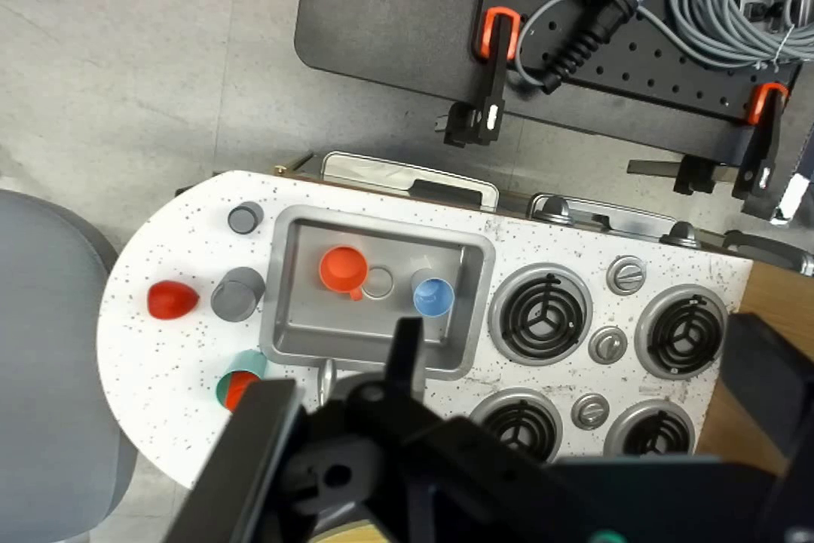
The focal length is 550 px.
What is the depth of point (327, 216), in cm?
60.7
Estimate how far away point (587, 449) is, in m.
0.716
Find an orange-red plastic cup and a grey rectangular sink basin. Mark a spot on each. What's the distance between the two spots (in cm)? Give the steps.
Orange-red plastic cup: at (343, 266), depth ≈ 64.3 cm
Grey rectangular sink basin: at (319, 326), depth ≈ 69.2 cm
Gap across the image ≈ 8.6 cm
Depth gap = 69.2 - 64.3 = 4.9 cm
Straight-line distance = sqrt(gap across the image^2 + depth gap^2) = sqrt(8.6^2 + 4.9^2) = 9.9 cm
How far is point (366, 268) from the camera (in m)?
0.649
